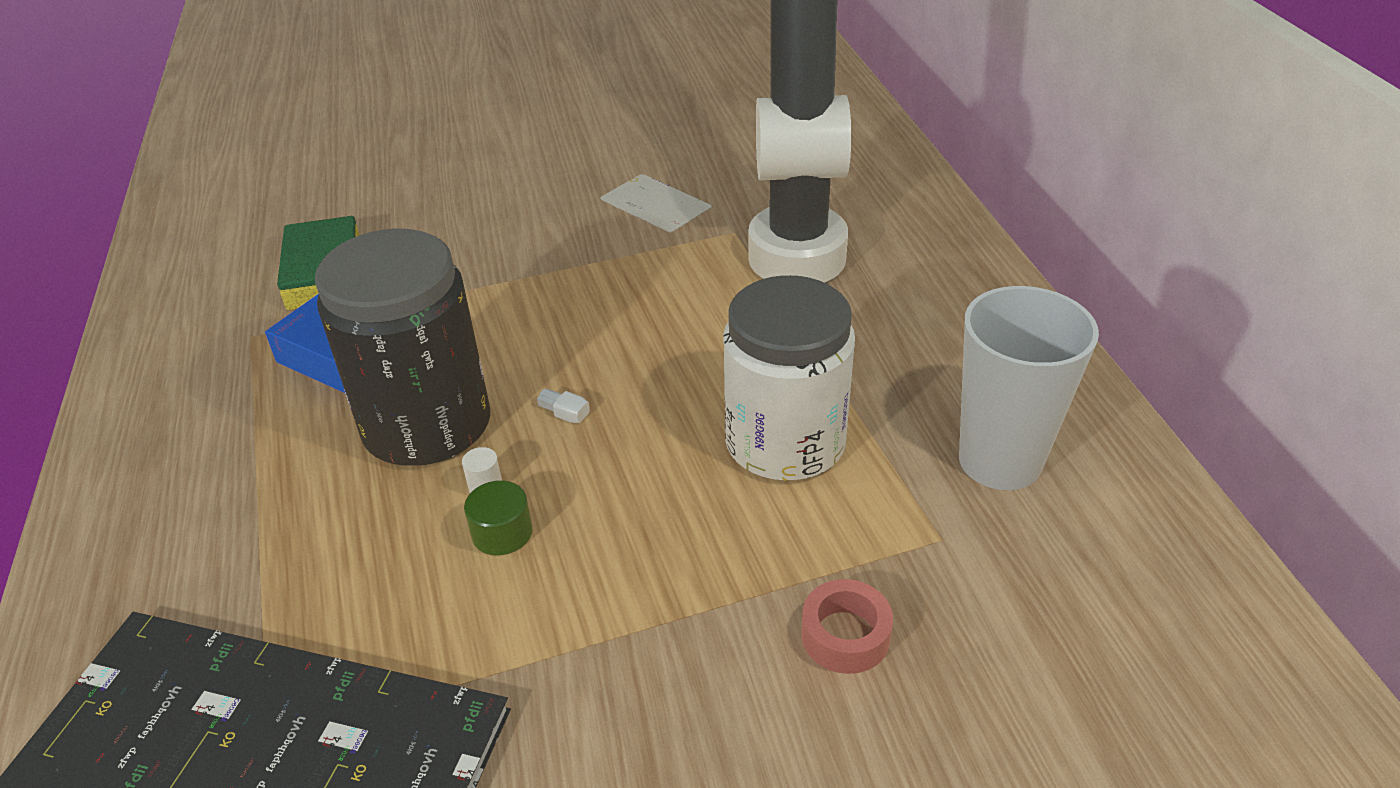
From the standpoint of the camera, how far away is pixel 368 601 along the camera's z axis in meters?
0.616

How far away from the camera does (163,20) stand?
2973 millimetres

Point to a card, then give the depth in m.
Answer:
(656, 203), 0.929 m

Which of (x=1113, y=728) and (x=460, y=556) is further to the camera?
(x=460, y=556)

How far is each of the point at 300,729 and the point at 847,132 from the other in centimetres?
51.5

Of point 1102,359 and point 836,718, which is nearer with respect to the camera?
point 836,718

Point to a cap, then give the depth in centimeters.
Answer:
(480, 467), 65.9 centimeters

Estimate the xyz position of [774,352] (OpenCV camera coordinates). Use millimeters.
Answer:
(42, -24, 607)

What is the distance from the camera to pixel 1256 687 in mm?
559

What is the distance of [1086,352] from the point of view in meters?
0.593

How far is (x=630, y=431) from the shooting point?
2.348 feet

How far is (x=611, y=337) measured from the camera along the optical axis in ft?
2.597

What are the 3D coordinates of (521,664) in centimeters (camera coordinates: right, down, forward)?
(-9.7, 14.7, 58.1)

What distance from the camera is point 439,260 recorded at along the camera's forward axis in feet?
2.091

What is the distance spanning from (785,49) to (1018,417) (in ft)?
0.995

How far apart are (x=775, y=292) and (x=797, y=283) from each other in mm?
16

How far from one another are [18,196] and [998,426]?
2.361 m

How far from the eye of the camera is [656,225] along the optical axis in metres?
0.902
